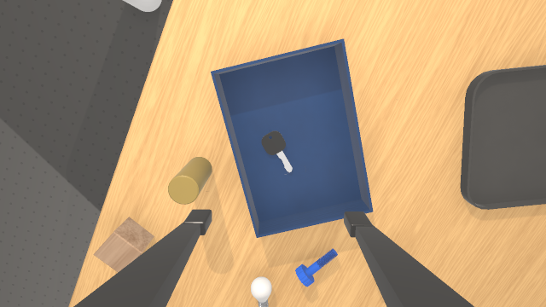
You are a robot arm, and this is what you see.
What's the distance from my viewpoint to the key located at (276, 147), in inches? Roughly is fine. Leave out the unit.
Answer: 13
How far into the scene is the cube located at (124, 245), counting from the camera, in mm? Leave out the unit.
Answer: 315
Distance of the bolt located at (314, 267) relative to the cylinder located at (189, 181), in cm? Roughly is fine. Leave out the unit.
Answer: 18
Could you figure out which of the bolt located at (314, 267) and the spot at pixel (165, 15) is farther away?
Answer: spot at pixel (165, 15)
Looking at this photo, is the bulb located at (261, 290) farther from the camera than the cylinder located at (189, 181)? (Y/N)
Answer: Y
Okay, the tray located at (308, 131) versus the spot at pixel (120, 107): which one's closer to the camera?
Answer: tray located at (308, 131)
